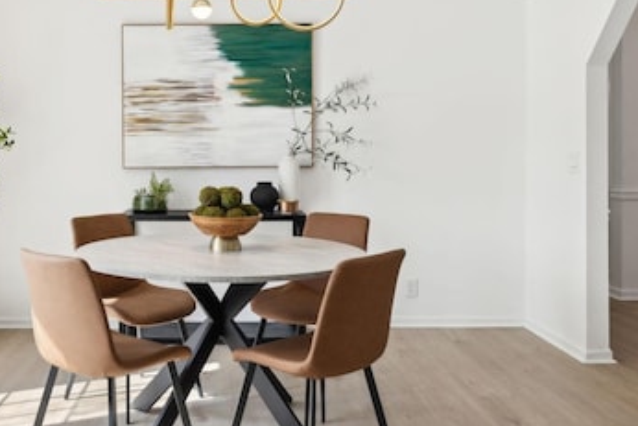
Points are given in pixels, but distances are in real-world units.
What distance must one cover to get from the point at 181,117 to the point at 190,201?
22.4 inches

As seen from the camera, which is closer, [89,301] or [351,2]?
[89,301]

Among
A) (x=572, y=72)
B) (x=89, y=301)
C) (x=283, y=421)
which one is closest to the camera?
(x=89, y=301)

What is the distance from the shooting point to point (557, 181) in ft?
15.4

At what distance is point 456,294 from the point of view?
16.8 ft

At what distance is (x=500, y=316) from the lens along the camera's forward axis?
516 centimetres

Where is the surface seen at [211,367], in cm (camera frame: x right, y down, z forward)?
(-60, 84, 407)

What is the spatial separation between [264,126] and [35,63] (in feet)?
5.17

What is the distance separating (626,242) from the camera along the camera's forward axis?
19.7 feet

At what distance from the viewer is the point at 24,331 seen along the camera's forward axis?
466 centimetres

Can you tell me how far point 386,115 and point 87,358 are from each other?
9.91 feet

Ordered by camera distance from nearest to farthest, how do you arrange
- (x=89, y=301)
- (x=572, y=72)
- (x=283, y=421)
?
(x=89, y=301) → (x=283, y=421) → (x=572, y=72)

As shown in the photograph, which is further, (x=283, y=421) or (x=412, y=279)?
(x=412, y=279)

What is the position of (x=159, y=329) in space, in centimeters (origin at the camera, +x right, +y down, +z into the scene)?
(-103, 74, 471)

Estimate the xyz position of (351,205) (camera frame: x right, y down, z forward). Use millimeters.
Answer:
(205, -56, 4972)

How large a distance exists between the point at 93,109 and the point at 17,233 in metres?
0.96

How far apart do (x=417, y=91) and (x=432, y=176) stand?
0.58m

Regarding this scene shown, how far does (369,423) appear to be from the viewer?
3318 millimetres

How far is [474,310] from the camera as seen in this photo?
5.15m

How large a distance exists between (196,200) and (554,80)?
2381 mm

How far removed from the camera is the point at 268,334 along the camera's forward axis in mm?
4574

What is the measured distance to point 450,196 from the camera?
506 centimetres

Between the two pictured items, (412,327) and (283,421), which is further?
(412,327)
